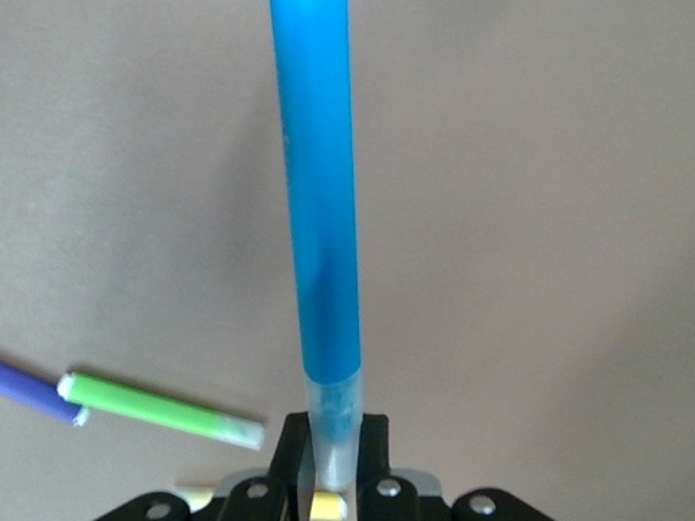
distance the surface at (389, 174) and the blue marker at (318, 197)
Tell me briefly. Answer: Roughly 21.2 centimetres.
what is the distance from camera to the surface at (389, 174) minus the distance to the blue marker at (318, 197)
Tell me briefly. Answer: Approximately 20.7 centimetres.
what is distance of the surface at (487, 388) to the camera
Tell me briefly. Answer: Depth: 41.5 centimetres.
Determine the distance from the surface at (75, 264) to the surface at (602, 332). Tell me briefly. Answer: About 35.5 centimetres, straight-line.
